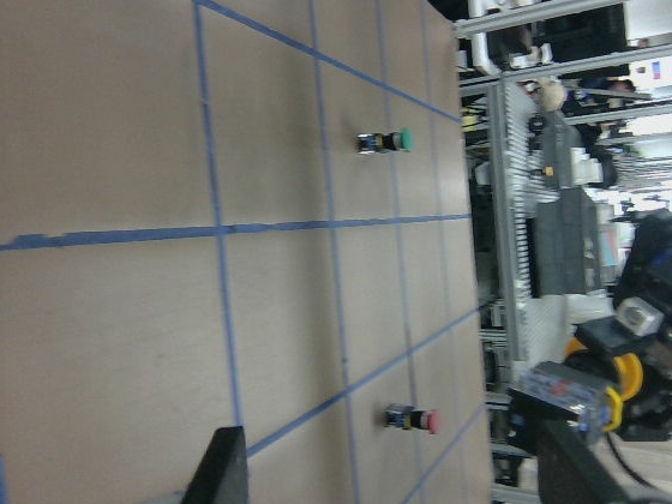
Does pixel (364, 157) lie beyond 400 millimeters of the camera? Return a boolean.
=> True
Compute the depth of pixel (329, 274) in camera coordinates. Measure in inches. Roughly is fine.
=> 31 inches.
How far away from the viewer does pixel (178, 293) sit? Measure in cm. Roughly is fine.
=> 53 centimeters.
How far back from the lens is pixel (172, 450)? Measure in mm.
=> 517 millimeters.
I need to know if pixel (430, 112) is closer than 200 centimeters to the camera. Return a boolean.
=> True
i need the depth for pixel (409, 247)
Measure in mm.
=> 1048 millimeters.
